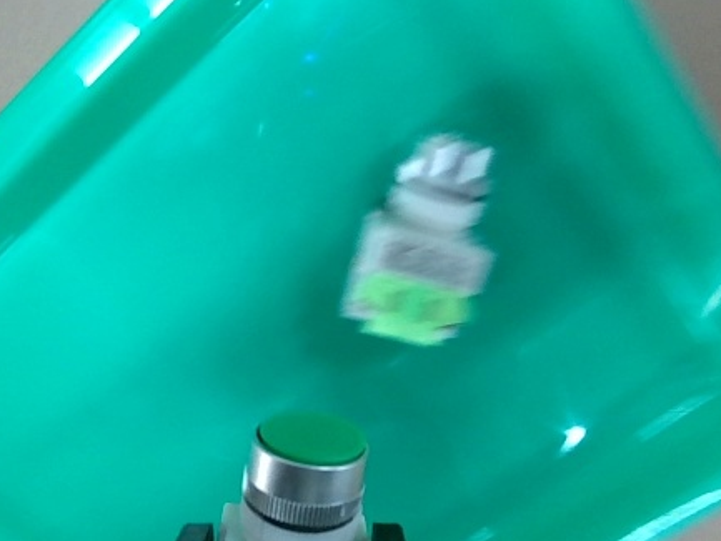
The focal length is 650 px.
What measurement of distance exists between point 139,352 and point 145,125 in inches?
3.32

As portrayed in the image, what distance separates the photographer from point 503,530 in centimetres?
28.4

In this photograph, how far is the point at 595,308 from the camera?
24.4 centimetres

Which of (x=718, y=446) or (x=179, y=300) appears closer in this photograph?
(x=179, y=300)

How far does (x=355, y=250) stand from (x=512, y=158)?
2.41 inches

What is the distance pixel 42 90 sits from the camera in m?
0.187

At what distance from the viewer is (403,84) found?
20.9cm

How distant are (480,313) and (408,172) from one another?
2.43 inches

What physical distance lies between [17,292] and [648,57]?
0.219 m

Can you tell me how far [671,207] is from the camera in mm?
211

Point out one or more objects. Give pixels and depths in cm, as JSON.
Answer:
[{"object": "green tray", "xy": [45, 325], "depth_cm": 23.2}, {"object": "green button", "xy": [302, 536], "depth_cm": 14.0}]

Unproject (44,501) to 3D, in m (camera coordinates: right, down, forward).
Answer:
(-0.135, 0.098, 0.261)

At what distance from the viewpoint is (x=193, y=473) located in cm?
26.1

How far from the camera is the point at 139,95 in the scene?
202mm

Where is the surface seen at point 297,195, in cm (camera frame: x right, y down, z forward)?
(-2.2, -2.5, 22.0)

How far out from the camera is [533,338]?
0.812ft

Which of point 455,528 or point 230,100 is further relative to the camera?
point 455,528

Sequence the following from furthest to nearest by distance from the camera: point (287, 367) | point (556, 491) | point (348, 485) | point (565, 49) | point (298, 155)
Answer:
1. point (556, 491)
2. point (287, 367)
3. point (298, 155)
4. point (565, 49)
5. point (348, 485)
